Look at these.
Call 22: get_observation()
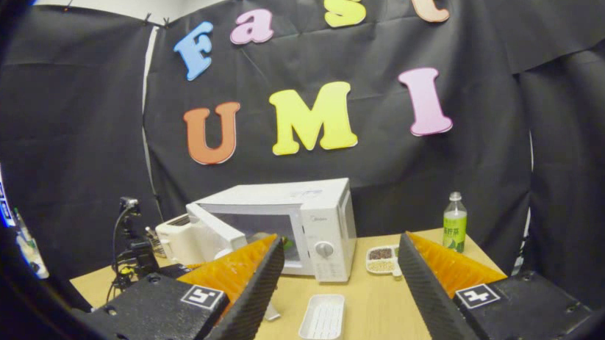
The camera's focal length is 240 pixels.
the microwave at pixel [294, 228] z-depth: 0.550m.
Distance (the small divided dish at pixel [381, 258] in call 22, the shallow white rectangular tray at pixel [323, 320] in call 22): 0.293m.
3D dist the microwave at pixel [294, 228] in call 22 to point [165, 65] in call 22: 1.226m.
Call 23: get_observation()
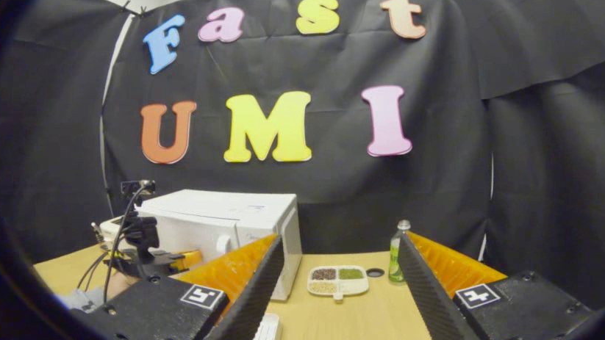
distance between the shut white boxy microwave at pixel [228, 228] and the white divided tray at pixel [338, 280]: 0.343m.
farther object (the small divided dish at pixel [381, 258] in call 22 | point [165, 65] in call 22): Point [165, 65] in call 22.
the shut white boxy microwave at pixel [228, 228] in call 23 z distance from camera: 0.443m.
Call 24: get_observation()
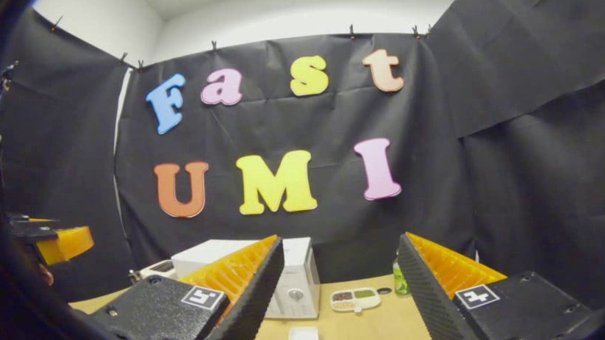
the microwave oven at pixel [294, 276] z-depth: 0.563m.
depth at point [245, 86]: 1.113m.
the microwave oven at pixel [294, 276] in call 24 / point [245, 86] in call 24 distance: 1.005m.
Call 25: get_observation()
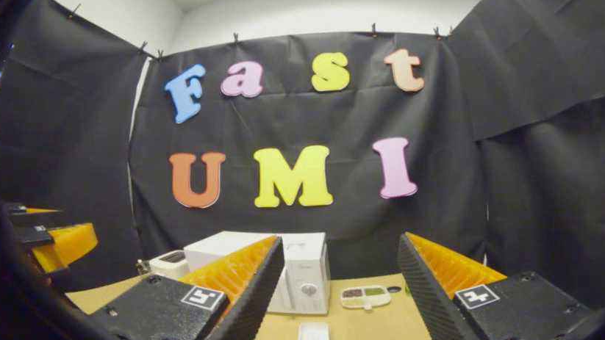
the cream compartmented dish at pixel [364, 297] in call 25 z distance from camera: 0.672m.
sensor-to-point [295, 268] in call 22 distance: 0.590m.
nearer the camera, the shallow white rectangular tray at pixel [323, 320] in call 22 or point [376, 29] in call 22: The shallow white rectangular tray at pixel [323, 320] in call 22.
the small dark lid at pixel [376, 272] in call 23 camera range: 0.598m.
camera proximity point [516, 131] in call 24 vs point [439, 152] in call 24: Point [516, 131] in call 24.
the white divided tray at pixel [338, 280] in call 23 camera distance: 0.576m.
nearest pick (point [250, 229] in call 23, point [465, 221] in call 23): Point [250, 229] in call 23.
